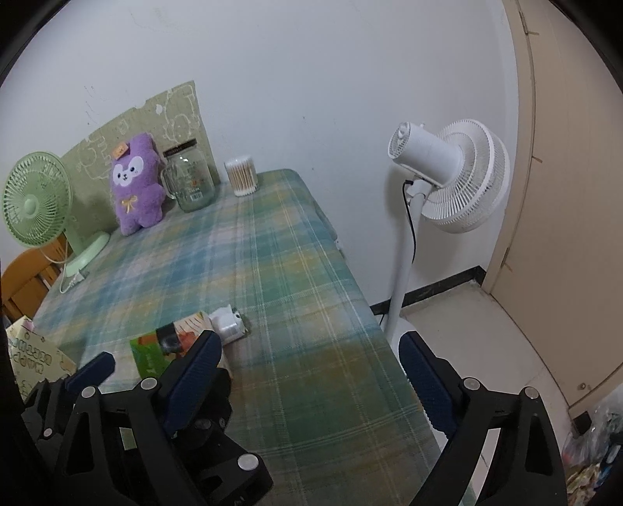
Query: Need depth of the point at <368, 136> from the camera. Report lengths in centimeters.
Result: about 53.8 cm
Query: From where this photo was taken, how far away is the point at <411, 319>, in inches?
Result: about 39.5 in
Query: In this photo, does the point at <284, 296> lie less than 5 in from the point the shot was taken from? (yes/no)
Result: no
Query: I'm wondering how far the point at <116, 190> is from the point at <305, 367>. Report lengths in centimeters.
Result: about 53.8 cm
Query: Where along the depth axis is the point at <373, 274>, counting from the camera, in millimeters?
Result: about 840 mm
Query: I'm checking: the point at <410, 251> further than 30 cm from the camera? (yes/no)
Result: yes
